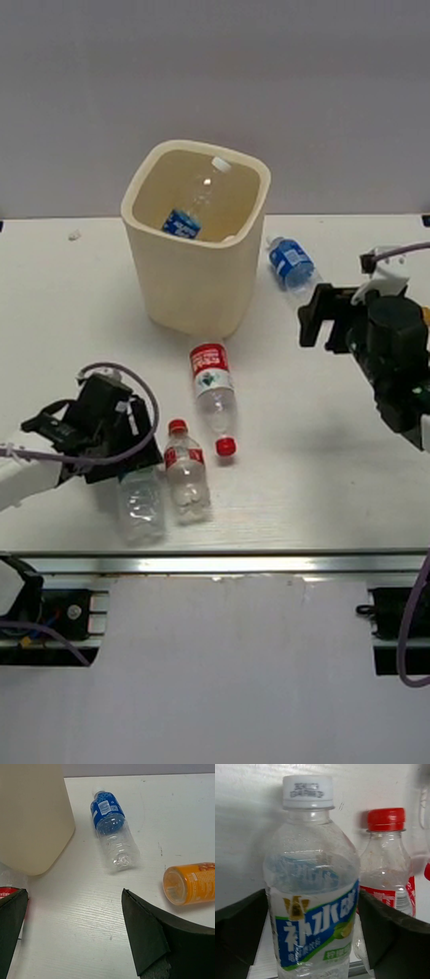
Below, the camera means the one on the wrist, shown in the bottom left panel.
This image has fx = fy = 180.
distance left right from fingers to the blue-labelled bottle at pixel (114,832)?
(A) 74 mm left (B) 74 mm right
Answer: B
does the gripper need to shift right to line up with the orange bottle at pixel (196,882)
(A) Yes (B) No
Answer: A
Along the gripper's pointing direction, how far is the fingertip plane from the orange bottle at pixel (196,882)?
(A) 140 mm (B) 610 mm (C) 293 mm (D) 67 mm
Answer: D
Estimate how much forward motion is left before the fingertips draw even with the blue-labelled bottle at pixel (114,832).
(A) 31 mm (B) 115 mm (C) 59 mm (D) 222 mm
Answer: D
